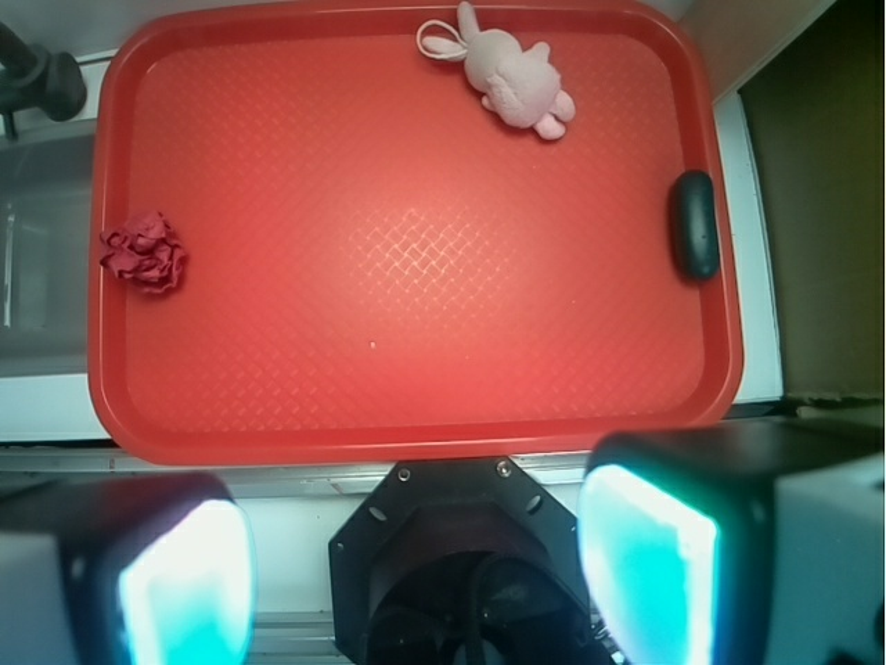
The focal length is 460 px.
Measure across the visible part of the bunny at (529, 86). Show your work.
Physical size ≈ 9.3 cm
Opposite edges: (456, 29), (571, 118)
Size in pixels = √((571 − 456)² + (118 − 29)²) = 145 px
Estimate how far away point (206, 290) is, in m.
0.287
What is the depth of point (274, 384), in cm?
28.4
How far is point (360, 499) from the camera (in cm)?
28.5
